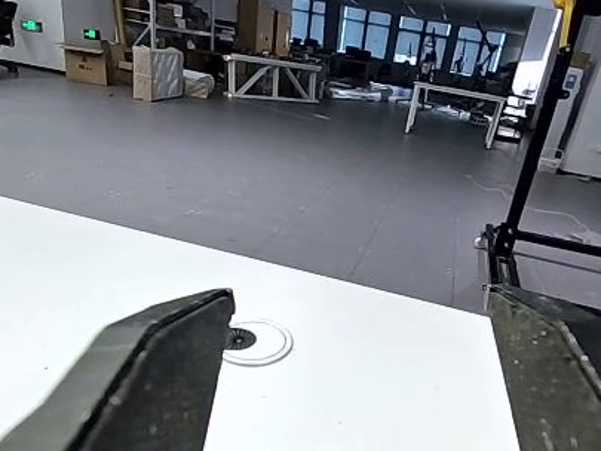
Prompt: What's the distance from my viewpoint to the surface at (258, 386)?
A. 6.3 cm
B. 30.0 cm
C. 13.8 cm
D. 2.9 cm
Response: B

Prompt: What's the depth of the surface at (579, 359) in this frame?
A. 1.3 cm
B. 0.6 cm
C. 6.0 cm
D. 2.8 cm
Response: C

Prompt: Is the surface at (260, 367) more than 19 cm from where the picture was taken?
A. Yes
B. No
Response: A

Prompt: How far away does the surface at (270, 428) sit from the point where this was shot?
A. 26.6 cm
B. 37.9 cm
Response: A

